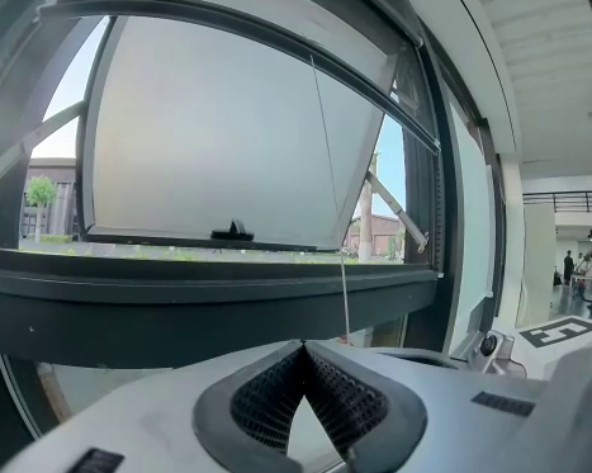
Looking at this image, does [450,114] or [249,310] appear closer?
[249,310]

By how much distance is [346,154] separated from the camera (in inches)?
23.19

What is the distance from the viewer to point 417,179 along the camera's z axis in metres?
0.473

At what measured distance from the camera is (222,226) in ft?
1.641

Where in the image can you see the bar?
(246, 24)

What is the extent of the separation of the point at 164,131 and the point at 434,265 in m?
0.708

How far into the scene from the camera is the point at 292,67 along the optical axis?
42.4cm

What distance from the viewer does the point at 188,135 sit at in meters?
0.389

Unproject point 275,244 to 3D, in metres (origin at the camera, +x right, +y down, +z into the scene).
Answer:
(-0.062, 0.023, 0.584)

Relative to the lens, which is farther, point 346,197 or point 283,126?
point 346,197

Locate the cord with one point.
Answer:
[344,278]

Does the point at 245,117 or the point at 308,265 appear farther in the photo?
the point at 245,117

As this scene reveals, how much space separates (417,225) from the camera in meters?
0.470

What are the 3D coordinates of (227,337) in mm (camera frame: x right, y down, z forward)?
(-67, 98, 166)

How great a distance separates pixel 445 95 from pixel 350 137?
0.334 metres

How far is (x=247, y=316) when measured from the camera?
0.176m

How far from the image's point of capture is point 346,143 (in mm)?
577

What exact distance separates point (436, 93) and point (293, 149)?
1.519ft

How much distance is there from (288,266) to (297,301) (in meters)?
0.039
